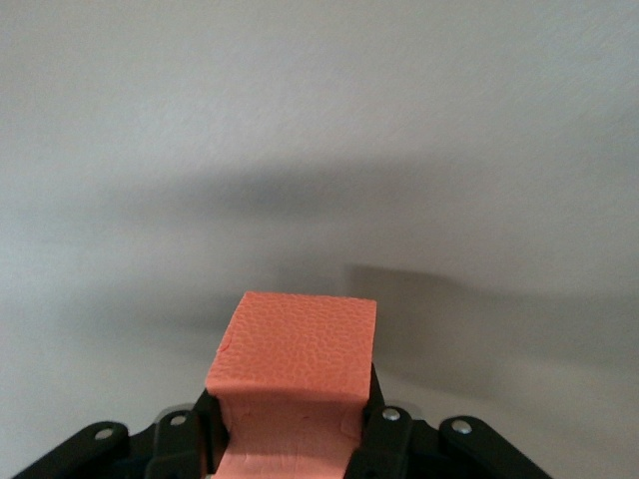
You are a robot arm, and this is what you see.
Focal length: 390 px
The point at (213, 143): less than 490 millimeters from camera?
Yep.

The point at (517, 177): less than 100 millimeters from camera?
Nope.

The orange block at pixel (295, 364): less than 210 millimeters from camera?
Yep.

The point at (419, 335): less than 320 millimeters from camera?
Yep.

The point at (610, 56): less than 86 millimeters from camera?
Nope.

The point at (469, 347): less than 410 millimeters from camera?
Yep.

